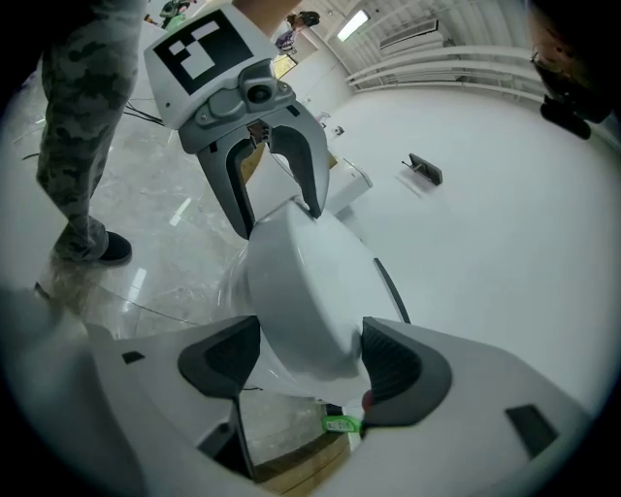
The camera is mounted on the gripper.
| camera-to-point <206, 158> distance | 3.6 in |
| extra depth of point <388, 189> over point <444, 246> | 14.7 in |
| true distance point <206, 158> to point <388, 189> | 43.3 in |
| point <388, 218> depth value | 32.7 in |
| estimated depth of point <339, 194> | 34.4 in |
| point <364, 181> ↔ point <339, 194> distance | 6.9 in |
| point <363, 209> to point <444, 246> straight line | 22.8 in |
